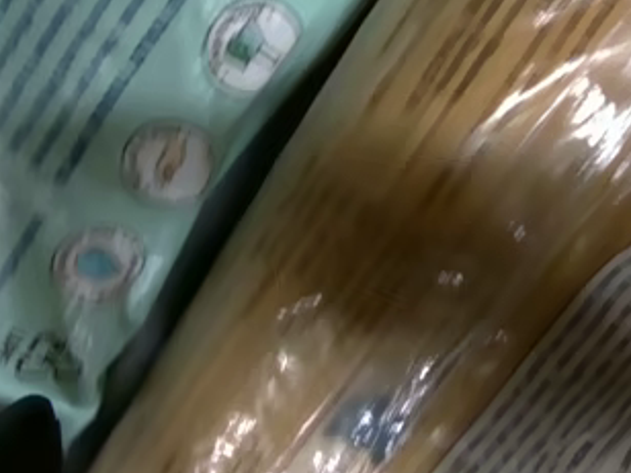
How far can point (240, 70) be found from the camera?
8.7 cm

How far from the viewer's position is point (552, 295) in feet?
0.279

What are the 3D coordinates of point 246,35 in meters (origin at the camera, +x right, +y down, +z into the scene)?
(-0.009, -0.026, 0.085)

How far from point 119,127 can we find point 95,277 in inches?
0.90

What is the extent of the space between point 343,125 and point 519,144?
0.87 inches

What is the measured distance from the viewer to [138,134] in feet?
0.293

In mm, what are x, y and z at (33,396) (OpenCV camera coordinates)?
(-39, 22, 94)

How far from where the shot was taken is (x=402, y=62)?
3.18 inches

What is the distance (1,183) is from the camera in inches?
3.55

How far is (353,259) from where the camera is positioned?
0.088m

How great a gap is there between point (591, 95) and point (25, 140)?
2.84 inches

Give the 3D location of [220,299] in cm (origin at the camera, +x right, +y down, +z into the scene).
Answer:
(-1.4, 0.9, 9.7)

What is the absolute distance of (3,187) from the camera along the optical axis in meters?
0.090

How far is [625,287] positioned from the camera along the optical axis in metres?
0.084

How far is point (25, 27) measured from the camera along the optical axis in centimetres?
8.2

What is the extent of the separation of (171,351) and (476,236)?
4.9 cm

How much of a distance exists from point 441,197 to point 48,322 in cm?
6.0

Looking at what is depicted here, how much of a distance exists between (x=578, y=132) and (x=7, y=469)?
8.1cm
